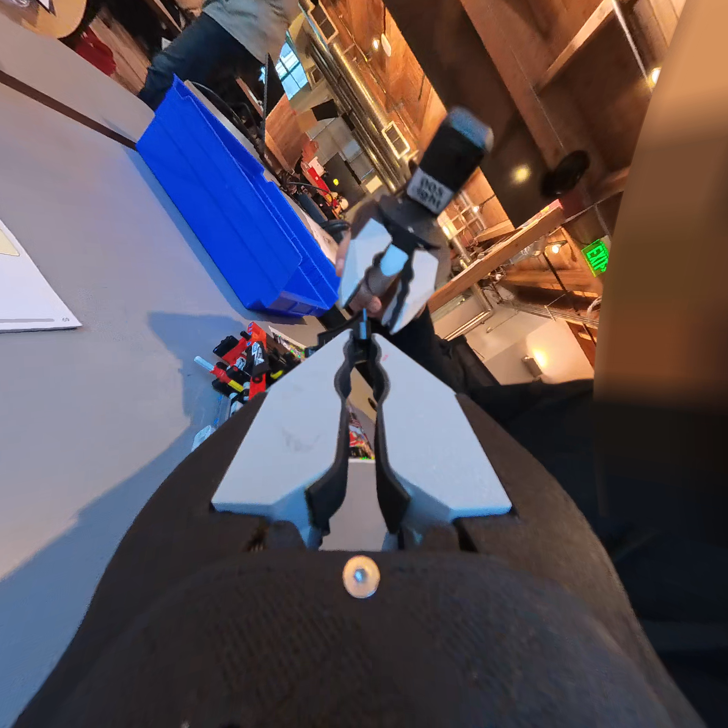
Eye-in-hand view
1. So how much further back is the blue bin seen at (220, 197) than the grey table seen at (98, 236), then? Measure in centimetres.
about 13.1 centimeters
2. Estimate, in the real 3D scene, the distance from the blue bin seen at (220, 197) to pixel (539, 474). Measure in centimetres.
about 44.2 centimeters
3. which one closer to camera, pixel (85, 697) or pixel (269, 504)?
pixel (85, 697)
4. What depth does the camera see pixel (572, 110) at? Measure in centimetres.
about 321.9 centimeters
